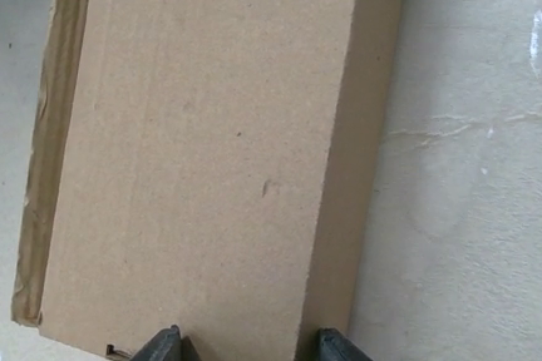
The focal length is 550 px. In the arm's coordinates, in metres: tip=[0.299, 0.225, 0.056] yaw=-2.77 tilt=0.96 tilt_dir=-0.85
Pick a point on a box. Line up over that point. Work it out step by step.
Box: pixel (227, 63)
Spot straight below the gripper: (251, 326)
Error right in the image ≈ -0.005 m
Error up in the image ≈ 0.072 m
Image right, in the arm's axes = (cos(yaw), sin(yaw)) = (cos(-2.77), sin(-2.77)) = (-0.932, -0.363)
Image up, in the arm's axes = (-sin(yaw), cos(yaw)) = (0.363, -0.932)
Move = error right × image right + error up × image up = -0.005 × (-0.932, -0.363) + 0.072 × (0.363, -0.932) = (0.031, -0.065) m
Goal = tip + move = (0.299, 0.225) + (0.031, -0.065) = (0.330, 0.160) m
Length of the move = √(0.031² + (-0.065)²) = 0.072 m
Lined up to begin with (within 0.02 m)? 0.072 ≥ 0.02, so no
